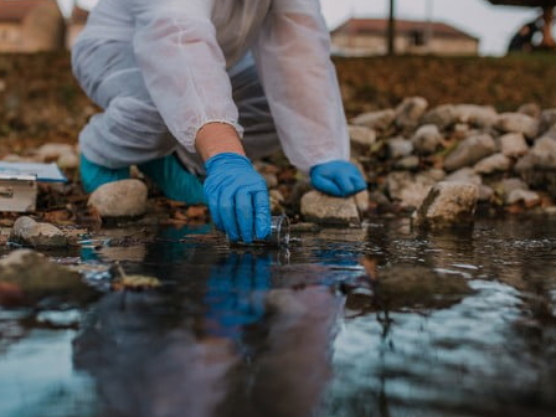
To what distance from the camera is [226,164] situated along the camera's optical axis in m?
2.05

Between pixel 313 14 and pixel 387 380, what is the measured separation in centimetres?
212

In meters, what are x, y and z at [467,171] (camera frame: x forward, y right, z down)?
(3.95, 1.01, -0.20)

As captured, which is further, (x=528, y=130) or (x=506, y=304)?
(x=528, y=130)

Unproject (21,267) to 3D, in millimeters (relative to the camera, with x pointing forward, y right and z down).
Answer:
(1380, -490, 113)

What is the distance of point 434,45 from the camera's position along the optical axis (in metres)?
42.3

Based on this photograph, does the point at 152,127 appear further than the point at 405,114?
No

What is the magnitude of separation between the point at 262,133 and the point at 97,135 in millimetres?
718

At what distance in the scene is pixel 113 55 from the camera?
3.00m

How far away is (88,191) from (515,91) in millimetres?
4644

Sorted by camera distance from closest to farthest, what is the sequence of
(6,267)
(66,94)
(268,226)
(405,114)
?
(6,267), (268,226), (405,114), (66,94)

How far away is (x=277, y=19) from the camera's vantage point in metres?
2.82

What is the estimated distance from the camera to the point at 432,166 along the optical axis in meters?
4.16

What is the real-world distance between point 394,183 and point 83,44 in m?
1.68

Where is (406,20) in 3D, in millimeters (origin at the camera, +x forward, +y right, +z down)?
(42248, 7328, -10748)

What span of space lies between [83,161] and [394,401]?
249 centimetres

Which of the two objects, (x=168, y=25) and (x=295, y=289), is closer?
(x=295, y=289)

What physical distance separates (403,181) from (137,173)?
1359mm

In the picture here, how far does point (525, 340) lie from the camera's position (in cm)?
116

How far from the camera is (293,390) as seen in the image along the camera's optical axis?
91 centimetres

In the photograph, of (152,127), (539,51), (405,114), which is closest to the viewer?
(152,127)

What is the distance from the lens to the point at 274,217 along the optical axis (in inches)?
83.1

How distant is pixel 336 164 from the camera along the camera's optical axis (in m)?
2.80
